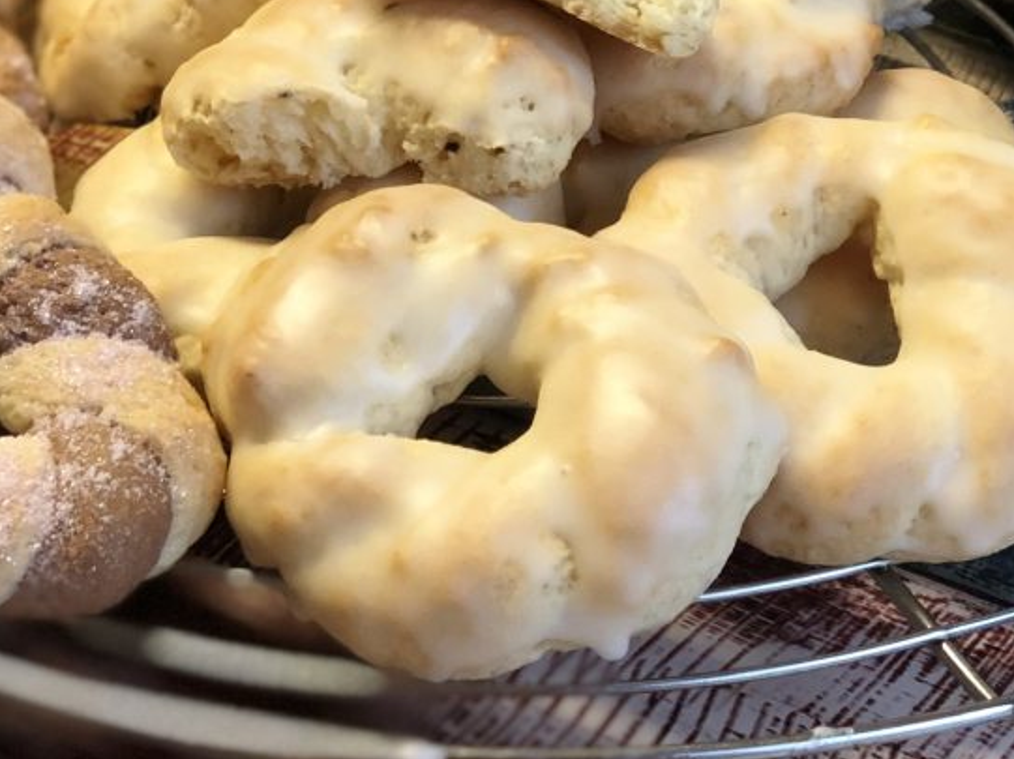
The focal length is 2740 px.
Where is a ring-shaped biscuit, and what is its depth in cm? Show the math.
Position in the image: (471, 512)
Opposite edges: (207, 360), (752, 501)
Size in pixels = √((752 − 207)² + (501 − 360)²) = 563 px
Actual size ≈ 8.2 cm
Distance from the camera = focal length × actual size ÷ size in pixels = 2740 × 8.2 ÷ 563 = 39.9 cm
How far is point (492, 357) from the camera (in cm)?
41.6
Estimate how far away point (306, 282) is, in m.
0.410
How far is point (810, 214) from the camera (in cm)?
44.0
